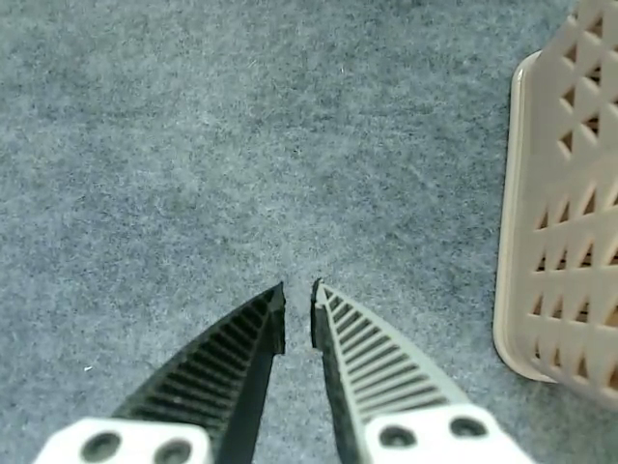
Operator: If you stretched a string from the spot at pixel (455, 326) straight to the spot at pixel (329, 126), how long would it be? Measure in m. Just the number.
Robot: 0.105
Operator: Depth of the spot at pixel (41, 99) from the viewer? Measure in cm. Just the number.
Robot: 21.9
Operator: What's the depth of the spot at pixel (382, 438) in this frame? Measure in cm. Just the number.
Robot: 7.1
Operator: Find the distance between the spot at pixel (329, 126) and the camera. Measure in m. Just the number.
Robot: 0.203
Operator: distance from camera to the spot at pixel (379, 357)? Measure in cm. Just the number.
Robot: 9.6
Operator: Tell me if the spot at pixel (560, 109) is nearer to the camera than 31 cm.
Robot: Yes
